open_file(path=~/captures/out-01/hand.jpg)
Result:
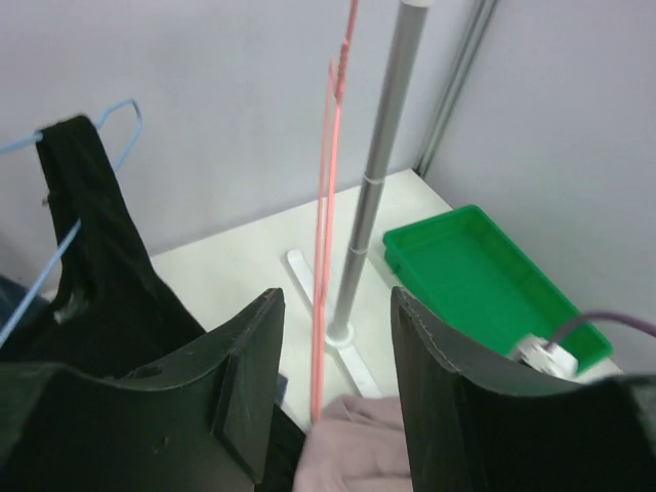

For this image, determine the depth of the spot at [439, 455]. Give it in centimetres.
7.8 cm.
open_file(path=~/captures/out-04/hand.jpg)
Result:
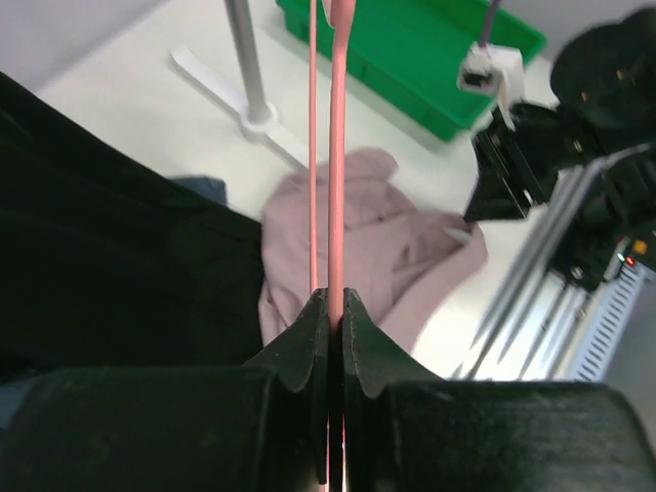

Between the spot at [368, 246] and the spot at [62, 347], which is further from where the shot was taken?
The spot at [368, 246].
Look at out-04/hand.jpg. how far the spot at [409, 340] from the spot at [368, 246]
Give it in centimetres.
12.5 cm.
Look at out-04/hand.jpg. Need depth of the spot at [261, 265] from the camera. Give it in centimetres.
47.0 cm.
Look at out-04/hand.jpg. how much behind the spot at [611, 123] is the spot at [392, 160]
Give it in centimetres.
28.2 cm.
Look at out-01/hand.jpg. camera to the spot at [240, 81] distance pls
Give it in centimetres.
59.2 cm.
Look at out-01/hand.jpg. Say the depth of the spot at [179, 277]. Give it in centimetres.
70.6 cm.
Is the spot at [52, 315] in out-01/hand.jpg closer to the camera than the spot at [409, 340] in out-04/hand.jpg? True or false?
True.
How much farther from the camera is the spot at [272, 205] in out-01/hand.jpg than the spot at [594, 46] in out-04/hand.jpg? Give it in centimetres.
55.6 cm.
